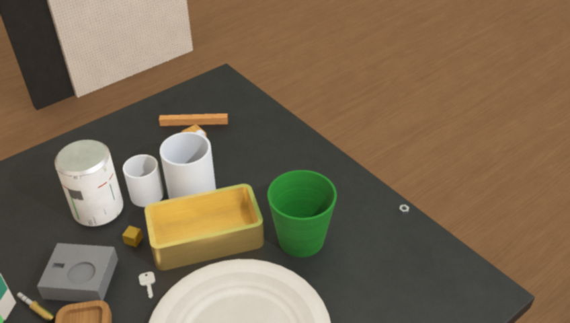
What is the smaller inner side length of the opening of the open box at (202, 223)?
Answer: about 73 mm
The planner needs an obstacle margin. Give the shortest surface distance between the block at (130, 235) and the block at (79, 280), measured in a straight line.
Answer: about 27 mm
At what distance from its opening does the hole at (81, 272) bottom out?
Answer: about 5 mm
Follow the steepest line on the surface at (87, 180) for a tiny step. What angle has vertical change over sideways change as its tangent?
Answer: about 90 degrees
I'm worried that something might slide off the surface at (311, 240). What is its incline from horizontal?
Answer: about 81 degrees
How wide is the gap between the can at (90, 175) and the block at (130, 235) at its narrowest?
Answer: about 39 mm
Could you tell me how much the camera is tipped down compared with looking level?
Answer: about 43 degrees
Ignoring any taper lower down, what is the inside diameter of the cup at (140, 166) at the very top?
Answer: about 46 mm
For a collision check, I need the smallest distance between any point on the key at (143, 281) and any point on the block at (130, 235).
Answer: about 51 mm
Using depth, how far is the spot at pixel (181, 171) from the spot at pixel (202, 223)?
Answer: about 86 mm
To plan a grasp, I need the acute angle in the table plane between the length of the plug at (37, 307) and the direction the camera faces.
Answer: about 55 degrees
